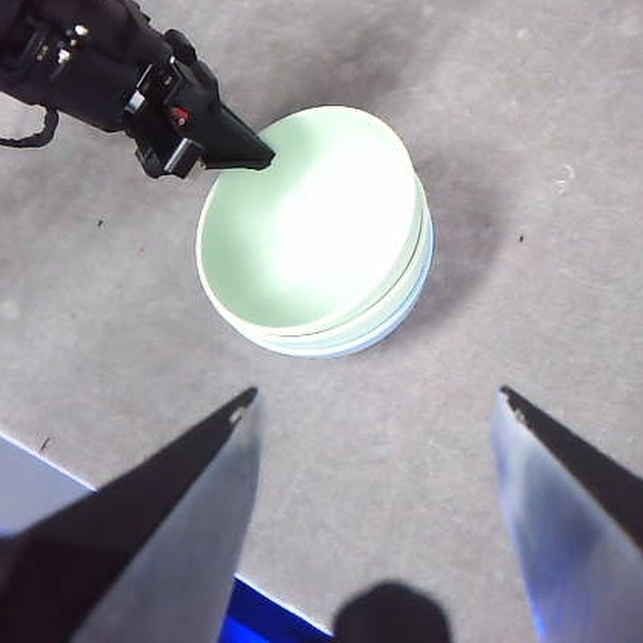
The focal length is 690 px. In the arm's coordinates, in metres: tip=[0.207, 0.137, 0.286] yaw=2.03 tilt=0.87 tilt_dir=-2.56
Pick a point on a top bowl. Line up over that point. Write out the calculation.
Top bowl: at (303, 239)
Going straight down, the gripper lands at: (444, 559)
Error right in the picture ≈ -0.080 m
Error up in the picture ≈ 0.179 m
Picture right, in the arm's axes = (cos(yaw), sin(yaw)) = (cos(2.03), sin(2.03)) = (-0.443, 0.896)
Picture up, in the arm's axes = (-sin(yaw), cos(yaw)) = (-0.896, -0.443)
Move = error right × picture right + error up × picture up = -0.080 × (-0.443, 0.896) + 0.179 × (-0.896, -0.443) = (-0.125, -0.151) m
New position = tip + move = (0.207, 0.137) + (-0.125, -0.151) = (0.082, -0.014) m
Distance to move = √((-0.125)² + (-0.151)²) = 0.196 m
Lined up before the move (within 0.02 m)? 0.196 ≥ 0.02, so no
